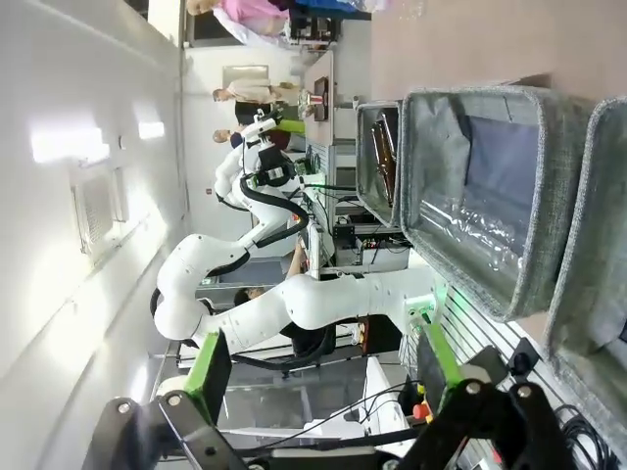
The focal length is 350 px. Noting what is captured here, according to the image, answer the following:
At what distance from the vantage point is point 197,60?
500.0cm

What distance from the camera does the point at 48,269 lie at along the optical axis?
1859 mm

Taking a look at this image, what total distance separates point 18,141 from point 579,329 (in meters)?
2.46

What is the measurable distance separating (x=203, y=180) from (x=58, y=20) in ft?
12.40

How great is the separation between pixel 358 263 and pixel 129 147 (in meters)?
2.60

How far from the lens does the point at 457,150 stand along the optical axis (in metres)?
0.48

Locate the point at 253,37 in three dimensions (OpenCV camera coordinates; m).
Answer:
(-0.468, -1.571, 2.389)

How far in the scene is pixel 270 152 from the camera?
780mm

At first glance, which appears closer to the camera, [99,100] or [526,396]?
[526,396]

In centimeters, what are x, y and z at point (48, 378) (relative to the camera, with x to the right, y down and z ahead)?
(-170.7, 87.7, 169.8)

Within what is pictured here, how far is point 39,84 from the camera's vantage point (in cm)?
165.9

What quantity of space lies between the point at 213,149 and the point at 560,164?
219.56 inches

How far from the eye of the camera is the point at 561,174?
0.24m

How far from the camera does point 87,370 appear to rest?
2.22 metres

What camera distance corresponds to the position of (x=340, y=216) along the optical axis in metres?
2.40

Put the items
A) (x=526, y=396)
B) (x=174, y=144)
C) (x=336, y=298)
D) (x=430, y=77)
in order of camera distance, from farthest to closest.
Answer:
(x=174, y=144)
(x=336, y=298)
(x=430, y=77)
(x=526, y=396)

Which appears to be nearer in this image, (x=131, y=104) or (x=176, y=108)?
(x=131, y=104)

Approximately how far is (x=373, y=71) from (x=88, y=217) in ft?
8.22

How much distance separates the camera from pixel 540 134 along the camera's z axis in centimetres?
22.9

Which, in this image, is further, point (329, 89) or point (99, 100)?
point (99, 100)

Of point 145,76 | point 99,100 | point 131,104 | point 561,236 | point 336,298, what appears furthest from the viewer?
point 145,76

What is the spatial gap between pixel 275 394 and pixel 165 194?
9.421 ft

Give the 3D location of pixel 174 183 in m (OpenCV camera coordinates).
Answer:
(-2.003, -0.840, 4.792)
